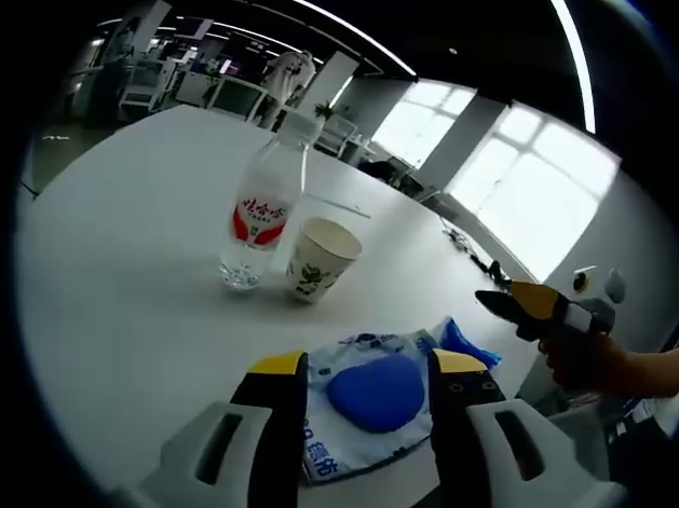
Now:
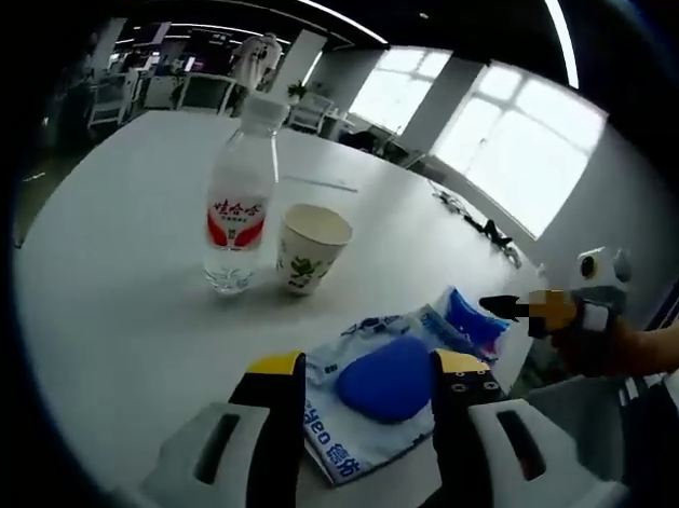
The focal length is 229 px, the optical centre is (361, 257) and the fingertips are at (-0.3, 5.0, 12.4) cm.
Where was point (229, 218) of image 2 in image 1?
[254, 216]
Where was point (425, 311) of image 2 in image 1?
[421, 335]
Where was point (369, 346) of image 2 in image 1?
[364, 358]
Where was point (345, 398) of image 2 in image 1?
[335, 402]
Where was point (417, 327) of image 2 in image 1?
[411, 348]
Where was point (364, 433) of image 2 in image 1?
[350, 439]
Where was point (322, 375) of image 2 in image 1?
[315, 376]
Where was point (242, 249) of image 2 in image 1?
[259, 248]
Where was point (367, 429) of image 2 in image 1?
[353, 436]
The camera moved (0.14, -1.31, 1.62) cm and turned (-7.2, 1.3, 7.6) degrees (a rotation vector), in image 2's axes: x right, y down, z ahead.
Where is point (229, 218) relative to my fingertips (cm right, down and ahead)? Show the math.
Match in image 1: (254, 216)
Lens distortion: too large to triangulate
Estimated depth ≈ 14.2 cm
Right of the camera ≈ -9.4 cm
Down from the camera ≈ -2.8 cm
From the fingertips = (right, down, depth) − fingertips = (-9.4, -2.8, 14.2) − (-0.3, 5.0, 12.4) = (-9.1, -7.8, 1.8) cm
Between the fingers? no
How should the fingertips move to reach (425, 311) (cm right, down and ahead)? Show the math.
Match in image 1: (421, 335)
Lens distortion: too large to triangulate
Estimated depth ≈ 27.3 cm
Right of the camera ≈ 8.0 cm
Down from the camera ≈ 6.7 cm
From the fingertips = (right, down, depth) − fingertips = (8.0, 6.7, 27.3) − (-0.3, 5.0, 12.4) = (8.3, 1.7, 14.9) cm
Between the fingers? no
